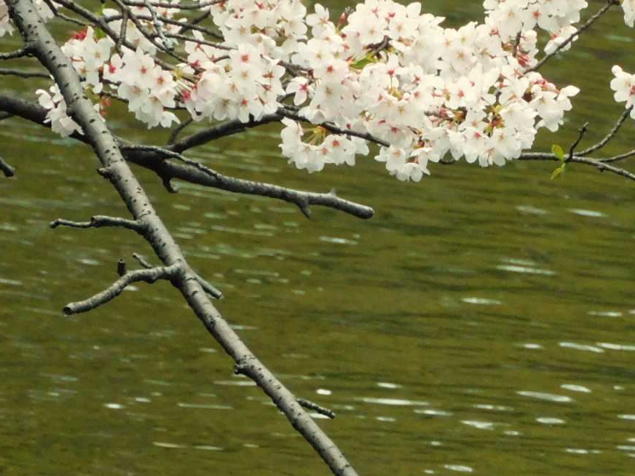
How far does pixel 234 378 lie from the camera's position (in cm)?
4127

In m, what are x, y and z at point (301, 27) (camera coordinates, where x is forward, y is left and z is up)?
(26.14, 0.08, 1.09)

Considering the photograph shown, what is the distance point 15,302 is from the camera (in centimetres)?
4306

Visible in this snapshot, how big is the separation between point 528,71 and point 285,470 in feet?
29.1

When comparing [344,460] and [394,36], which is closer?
[344,460]

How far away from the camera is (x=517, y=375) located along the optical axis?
139 feet

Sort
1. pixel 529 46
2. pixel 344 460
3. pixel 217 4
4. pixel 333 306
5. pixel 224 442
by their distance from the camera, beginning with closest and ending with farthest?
pixel 344 460
pixel 217 4
pixel 529 46
pixel 224 442
pixel 333 306

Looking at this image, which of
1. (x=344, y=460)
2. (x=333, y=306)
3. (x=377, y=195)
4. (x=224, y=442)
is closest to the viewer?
(x=344, y=460)

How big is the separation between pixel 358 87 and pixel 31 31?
1077 centimetres

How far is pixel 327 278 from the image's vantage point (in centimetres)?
4730

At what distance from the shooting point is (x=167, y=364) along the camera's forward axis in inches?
1632

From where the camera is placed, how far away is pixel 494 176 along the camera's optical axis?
58.2 m

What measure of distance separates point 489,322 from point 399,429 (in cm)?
674

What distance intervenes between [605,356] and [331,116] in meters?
17.8

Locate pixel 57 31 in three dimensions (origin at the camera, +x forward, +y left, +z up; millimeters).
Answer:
(45367, 2321, 1846)

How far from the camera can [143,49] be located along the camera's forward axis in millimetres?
25177

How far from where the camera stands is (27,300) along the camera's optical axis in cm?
4324

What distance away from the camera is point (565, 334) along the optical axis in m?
45.3

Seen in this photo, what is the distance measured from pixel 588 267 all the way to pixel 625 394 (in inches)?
325

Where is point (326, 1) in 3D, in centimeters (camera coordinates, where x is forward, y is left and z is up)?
(6752, -12, 315)

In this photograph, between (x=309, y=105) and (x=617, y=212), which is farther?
(x=617, y=212)

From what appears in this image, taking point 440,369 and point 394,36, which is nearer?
point 394,36

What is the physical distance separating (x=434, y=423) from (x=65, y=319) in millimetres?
4544
